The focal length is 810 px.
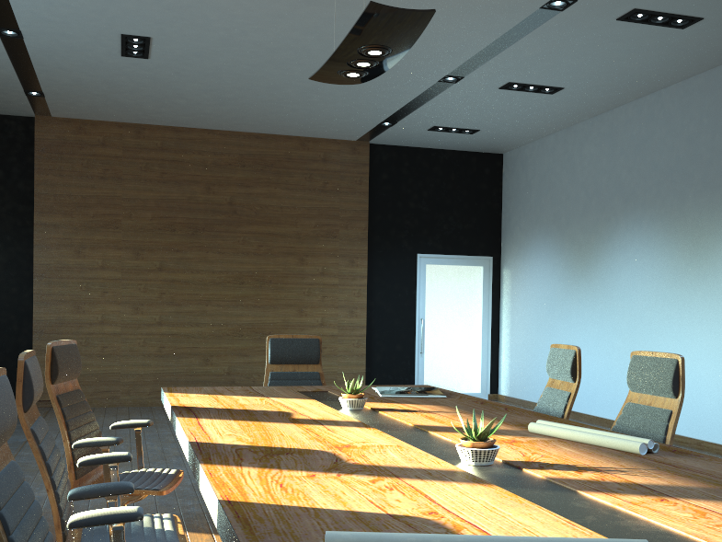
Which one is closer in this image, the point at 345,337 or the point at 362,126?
the point at 362,126

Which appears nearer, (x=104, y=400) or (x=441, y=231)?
(x=104, y=400)

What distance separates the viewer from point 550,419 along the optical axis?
382cm

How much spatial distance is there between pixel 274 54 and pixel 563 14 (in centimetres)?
271

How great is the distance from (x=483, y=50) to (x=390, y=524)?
645 cm

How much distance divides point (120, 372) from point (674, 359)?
8.30 meters

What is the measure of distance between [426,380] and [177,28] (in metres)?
6.53

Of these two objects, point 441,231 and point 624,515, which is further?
point 441,231

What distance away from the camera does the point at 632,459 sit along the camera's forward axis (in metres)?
2.76

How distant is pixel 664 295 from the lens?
28.1 feet

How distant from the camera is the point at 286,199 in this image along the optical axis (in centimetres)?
1133

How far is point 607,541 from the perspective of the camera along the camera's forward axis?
4.75 feet

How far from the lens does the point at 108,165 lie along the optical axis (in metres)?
10.7

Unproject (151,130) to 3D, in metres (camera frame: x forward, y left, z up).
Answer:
(10.87, 2.76, 1.84)

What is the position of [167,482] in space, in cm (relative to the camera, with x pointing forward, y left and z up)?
(402, 97, -106)

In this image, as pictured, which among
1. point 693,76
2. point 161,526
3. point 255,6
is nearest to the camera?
point 161,526

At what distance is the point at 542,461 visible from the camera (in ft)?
8.84

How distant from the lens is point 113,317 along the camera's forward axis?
10.6m

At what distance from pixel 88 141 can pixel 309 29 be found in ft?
15.2

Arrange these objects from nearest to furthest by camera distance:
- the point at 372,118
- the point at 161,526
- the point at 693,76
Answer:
the point at 161,526 → the point at 693,76 → the point at 372,118

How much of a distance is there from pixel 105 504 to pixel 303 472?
10.9ft

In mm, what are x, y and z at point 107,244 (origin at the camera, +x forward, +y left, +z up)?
(10643, 3301, 342)

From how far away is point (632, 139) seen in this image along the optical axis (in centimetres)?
927
